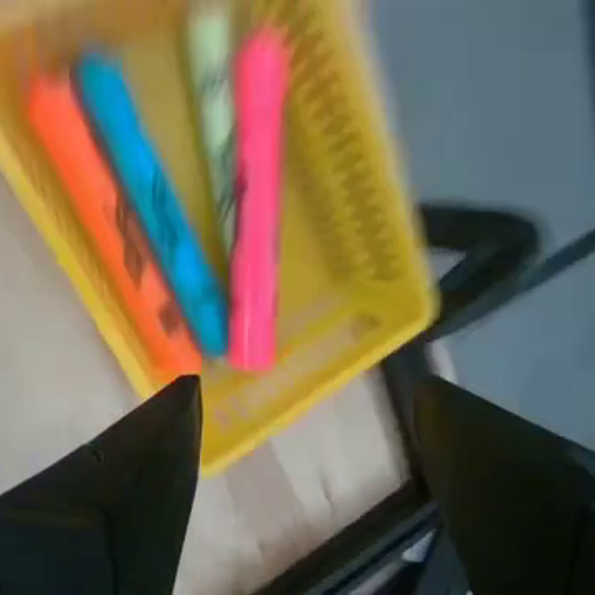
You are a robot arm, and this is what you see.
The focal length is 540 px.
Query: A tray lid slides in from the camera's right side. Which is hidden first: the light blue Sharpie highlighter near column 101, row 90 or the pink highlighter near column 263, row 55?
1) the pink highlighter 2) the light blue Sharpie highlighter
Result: 1
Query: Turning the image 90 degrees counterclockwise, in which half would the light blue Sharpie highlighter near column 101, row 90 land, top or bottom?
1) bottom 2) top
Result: 1
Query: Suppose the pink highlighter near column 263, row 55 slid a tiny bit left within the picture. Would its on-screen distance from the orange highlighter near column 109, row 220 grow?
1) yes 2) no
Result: 2
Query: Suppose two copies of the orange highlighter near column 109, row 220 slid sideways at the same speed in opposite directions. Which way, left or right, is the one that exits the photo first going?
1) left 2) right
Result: 1
